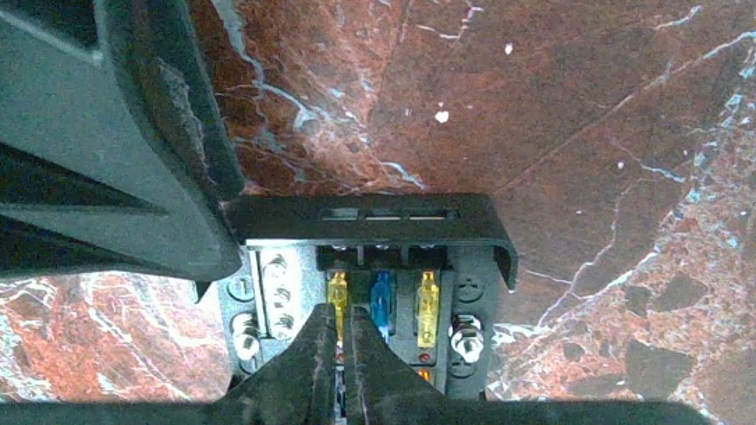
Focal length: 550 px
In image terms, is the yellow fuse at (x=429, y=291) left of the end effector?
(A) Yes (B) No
B
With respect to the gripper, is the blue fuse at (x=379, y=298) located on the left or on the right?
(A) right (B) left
A
